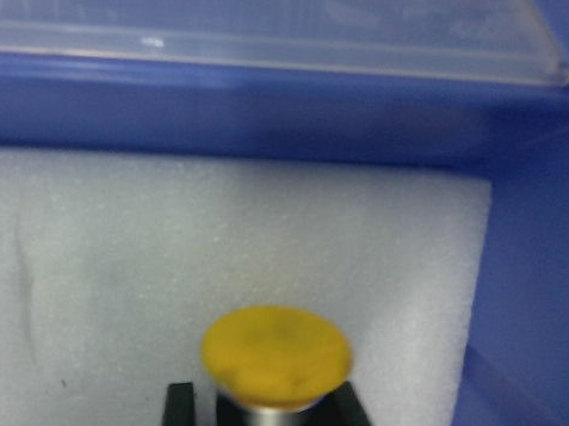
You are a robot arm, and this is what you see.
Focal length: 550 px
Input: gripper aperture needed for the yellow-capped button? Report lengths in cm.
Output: 4.0
